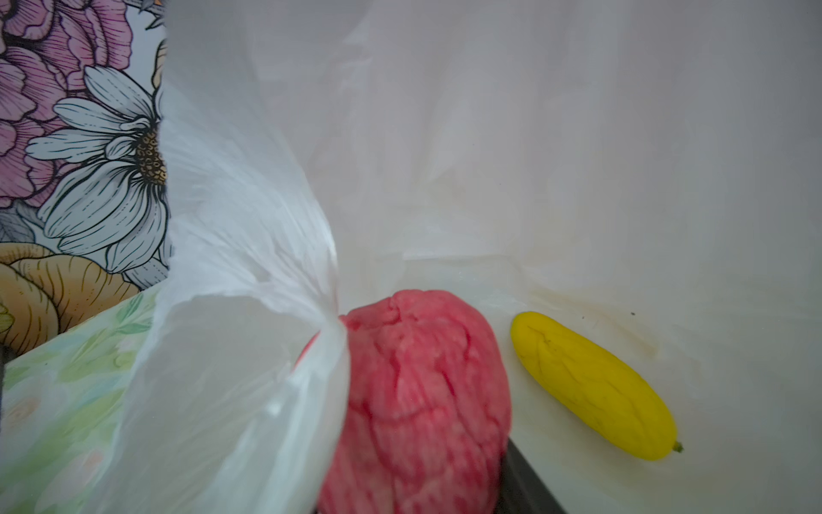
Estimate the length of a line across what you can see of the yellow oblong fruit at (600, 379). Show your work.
Actual size ≈ 5.0 cm
Edge pixels: (573, 413), (618, 358)
Size in pixels = √((618 − 573)² + (413 − 358)²) = 71 px
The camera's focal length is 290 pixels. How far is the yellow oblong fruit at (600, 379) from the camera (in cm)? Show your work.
Depth = focal length × actual size / size in pixels = 290 × 5.0 / 71 = 20.4 cm
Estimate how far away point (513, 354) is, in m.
0.264
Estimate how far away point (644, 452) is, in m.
0.184
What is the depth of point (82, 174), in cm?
35.3
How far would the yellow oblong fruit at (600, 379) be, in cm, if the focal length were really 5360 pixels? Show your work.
Depth = focal length × actual size / size in pixels = 5360 × 5.0 / 71 = 377.5 cm
